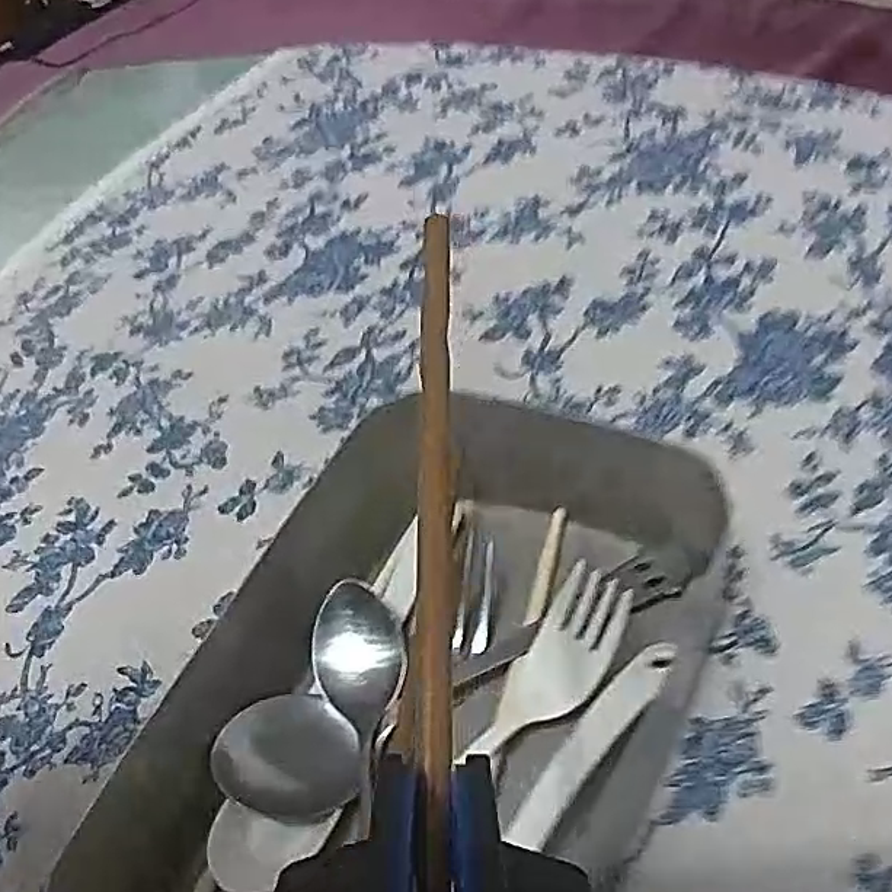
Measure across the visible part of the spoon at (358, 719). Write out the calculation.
Real size ≈ 6.8 cm
Edge pixels: (358, 582), (358, 796)
Apparent size = 796 - 582 = 214 px
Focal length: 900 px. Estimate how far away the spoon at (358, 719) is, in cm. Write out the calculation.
Distance = focal length × real size / apparent size = 900 × 6.8 / 214 = 28.6 cm
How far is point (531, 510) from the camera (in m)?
0.31
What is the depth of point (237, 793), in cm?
24.4
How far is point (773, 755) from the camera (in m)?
0.25
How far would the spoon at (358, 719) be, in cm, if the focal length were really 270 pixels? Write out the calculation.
Distance = focal length × real size / apparent size = 270 × 6.8 / 214 = 8.6 cm
